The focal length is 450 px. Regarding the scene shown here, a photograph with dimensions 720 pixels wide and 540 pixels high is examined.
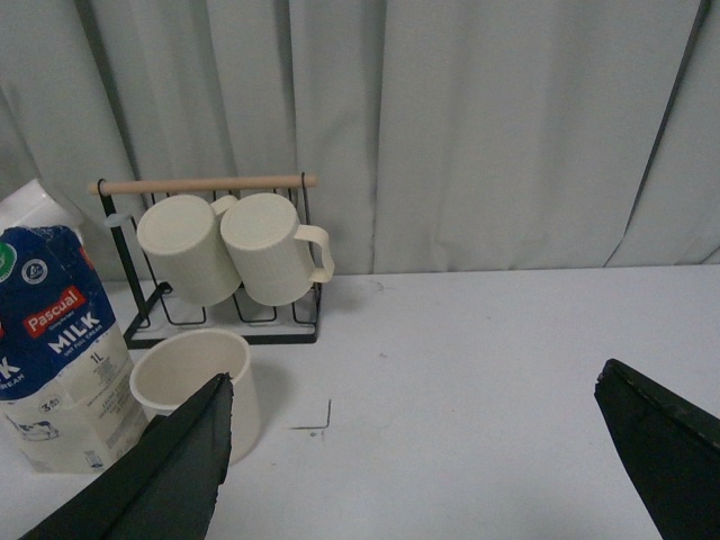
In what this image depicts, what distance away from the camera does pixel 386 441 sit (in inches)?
15.66

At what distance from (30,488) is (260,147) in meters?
0.387

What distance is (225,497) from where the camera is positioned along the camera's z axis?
1.165 feet

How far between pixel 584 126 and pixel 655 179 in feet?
0.413

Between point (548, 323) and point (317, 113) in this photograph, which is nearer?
point (317, 113)

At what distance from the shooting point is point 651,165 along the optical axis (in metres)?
0.543

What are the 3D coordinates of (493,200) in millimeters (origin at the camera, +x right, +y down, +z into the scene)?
(170, -95, 571)

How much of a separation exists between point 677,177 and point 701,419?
0.598 metres

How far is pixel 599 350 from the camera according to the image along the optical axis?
1.647 ft

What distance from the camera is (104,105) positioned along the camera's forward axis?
1.580 feet

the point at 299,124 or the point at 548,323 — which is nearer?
the point at 299,124

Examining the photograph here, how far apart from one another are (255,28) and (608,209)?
476 millimetres

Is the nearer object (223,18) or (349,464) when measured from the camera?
(349,464)

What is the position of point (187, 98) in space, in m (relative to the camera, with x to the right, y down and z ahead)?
(-0.187, -0.191, 0.480)

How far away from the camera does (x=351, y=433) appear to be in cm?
40.6

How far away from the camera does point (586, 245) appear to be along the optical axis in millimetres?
624

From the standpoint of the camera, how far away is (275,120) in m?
0.492
